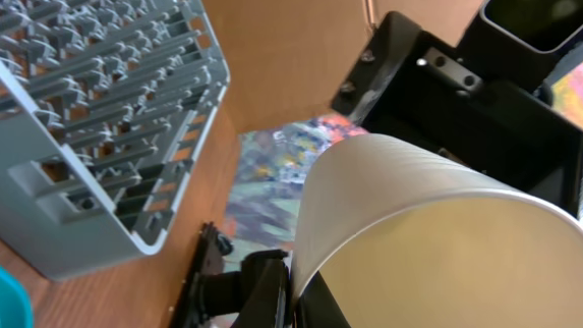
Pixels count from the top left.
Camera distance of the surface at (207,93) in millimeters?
Approx. 624 millimetres

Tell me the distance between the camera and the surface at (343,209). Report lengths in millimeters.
Approx. 80 millimetres

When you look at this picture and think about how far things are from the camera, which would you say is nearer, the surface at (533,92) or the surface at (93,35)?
The surface at (533,92)

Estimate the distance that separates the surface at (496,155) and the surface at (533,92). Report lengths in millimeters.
Approx. 40 millimetres

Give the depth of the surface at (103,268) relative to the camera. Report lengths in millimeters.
Approx. 309 millimetres

